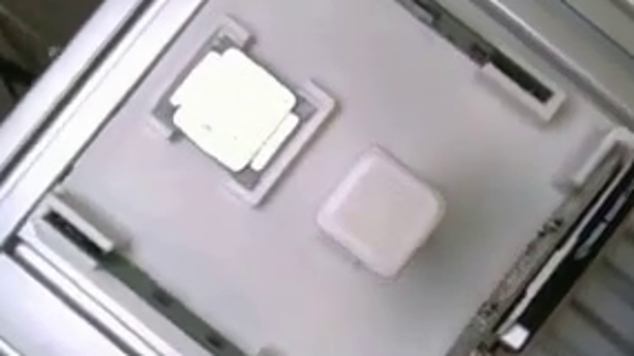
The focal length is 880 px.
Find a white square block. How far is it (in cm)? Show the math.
Position in the image: (383, 210)
Endpoints: (343, 182), (421, 245)
Span in pixels = √((421 − 343)² + (245 − 182)²) = 100 px
True span ≈ 2.7 cm
Depth = focal length × true span / span in pixels = 880 × 2.7 / 100 = 23.8 cm
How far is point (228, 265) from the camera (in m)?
0.382
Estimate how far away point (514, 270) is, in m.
0.360
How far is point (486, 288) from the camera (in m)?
0.381
